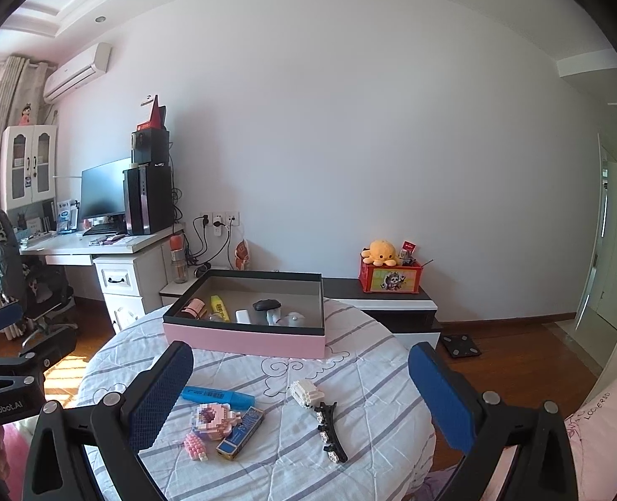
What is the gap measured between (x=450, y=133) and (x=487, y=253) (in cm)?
85.4

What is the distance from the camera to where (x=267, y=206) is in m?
1.47

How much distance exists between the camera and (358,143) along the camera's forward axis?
54.11 inches

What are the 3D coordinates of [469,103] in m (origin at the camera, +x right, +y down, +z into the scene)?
(1.079, -1.004, 1.267)

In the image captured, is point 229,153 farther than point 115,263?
Yes

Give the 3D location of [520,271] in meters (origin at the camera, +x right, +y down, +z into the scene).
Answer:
(1.693, 0.126, 1.540)

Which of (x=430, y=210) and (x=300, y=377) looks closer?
(x=300, y=377)

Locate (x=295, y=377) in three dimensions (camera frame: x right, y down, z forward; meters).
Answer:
(-0.018, 0.187, 0.348)

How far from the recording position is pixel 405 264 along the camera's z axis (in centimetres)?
139.4

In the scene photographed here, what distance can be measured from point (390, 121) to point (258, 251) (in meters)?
1.12

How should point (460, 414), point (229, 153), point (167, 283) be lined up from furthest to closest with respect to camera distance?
point (229, 153)
point (167, 283)
point (460, 414)

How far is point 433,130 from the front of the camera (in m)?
1.34

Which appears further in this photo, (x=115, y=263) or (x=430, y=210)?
(x=430, y=210)

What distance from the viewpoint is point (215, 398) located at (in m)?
0.28

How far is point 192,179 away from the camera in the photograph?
1.43 meters

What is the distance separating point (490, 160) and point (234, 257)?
1.84 m

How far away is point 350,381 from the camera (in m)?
0.34

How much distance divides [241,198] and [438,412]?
1.50 metres

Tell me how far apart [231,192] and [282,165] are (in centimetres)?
33.9

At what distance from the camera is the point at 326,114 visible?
1335 mm

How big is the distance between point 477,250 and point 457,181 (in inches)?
19.43

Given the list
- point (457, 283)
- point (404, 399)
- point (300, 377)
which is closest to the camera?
point (404, 399)

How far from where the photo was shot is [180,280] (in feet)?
4.29
